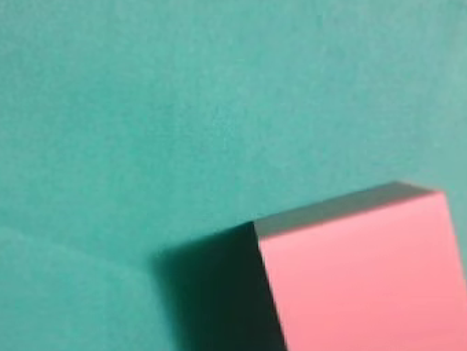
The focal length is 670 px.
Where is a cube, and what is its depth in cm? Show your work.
Pixel: (370, 288)
Edge pixels: (278, 315), (462, 268)
Apparent size = sqrt((462 - 278)^2 + (315 - 268)^2) = 190 px
Real size ≈ 3.0 cm
Depth = focal length * real size / apparent size = 670 * 3.0 / 190 = 10.6 cm
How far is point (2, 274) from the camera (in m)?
0.151
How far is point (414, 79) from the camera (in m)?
0.134
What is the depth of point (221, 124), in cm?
14.0
